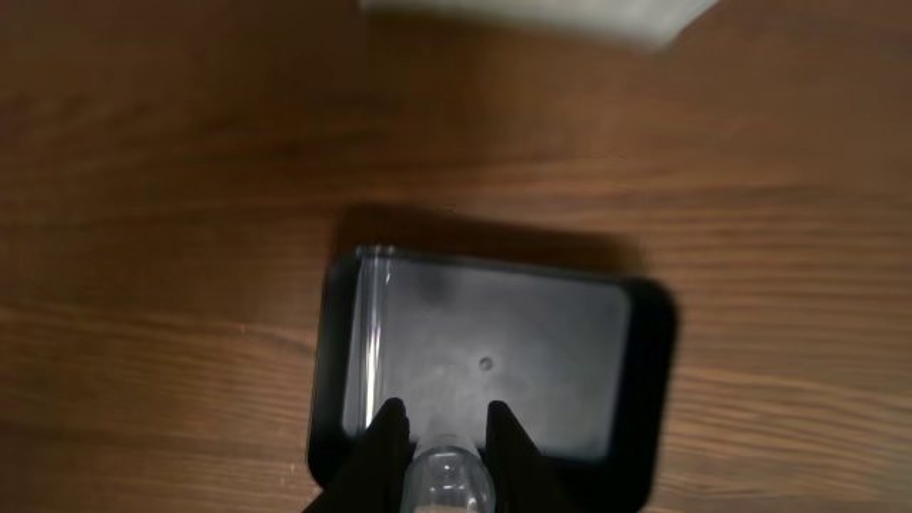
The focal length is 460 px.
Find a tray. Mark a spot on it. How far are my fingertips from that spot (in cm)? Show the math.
Where the fingertips would meet: pixel (448, 427), depth ≈ 9.7 cm
Tray: pixel (549, 358), depth ≈ 28.0 cm
Ahead = object depth − fingertip depth = 28.0 − 9.7 = 18.3 cm
Right of the fingertips ≈ 6.2 cm
Down from the fingertips ≈ 2.5 cm
Distance = √(ahead² + right² + down²) = √(18.3² + 6.2² + 2.5²) = 19.5 cm
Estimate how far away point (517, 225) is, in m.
0.276
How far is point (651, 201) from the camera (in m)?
0.279
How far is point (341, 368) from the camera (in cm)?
26.9
